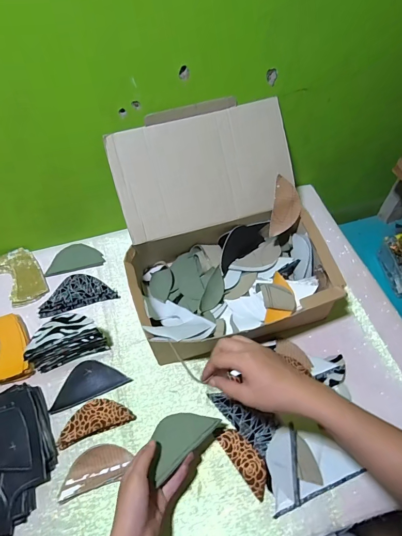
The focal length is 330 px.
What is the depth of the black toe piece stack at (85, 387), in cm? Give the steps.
Edges: (49, 413), (131, 379)
Physical size: about 15.0 cm
Size in pixels = sqrt((131 - 49)^2 + (413 - 379)^2) = 89 px
Distance from the camera = focal length * physical size / size in pixels = 330 * 15.0 / 89 = 55.6 cm
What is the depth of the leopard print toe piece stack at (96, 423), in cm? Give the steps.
Edges: (57, 446), (134, 414)
Physical size: about 13.3 cm
Size in pixels = sqrt((134 - 57)^2 + (446 - 414)^2) = 83 px
Distance from the camera = focal length * physical size / size in pixels = 330 * 13.3 / 83 = 52.9 cm
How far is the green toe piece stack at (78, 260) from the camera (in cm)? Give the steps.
Edges: (45, 273), (105, 260)
Physical size: about 13.2 cm
Size in pixels = sqrt((105 - 45)^2 + (273 - 260)^2) = 61 px
Distance from the camera = focal length * physical size / size in pixels = 330 * 13.2 / 61 = 71.4 cm
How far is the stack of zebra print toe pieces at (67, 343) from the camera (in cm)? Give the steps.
Edges: (24, 359), (103, 330)
Physical size: about 14.3 cm
Size in pixels = sqrt((103 - 24)^2 + (359 - 330)^2) = 84 px
Distance from the camera = focal length * physical size / size in pixels = 330 * 14.3 / 84 = 56.2 cm
